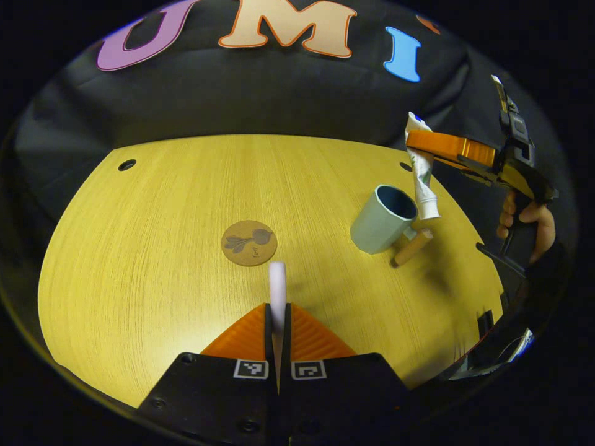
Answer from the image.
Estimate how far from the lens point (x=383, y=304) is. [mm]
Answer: Somewhere near 284 millimeters.
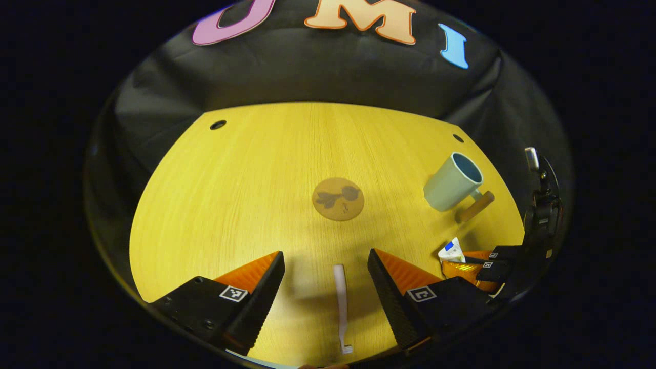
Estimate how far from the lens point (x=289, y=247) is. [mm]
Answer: Somewhere near 227 millimeters.
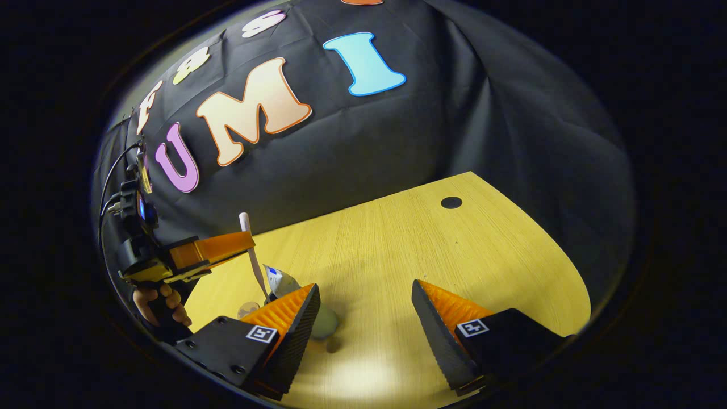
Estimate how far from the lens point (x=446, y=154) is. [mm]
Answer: Somewhere near 533 millimeters.
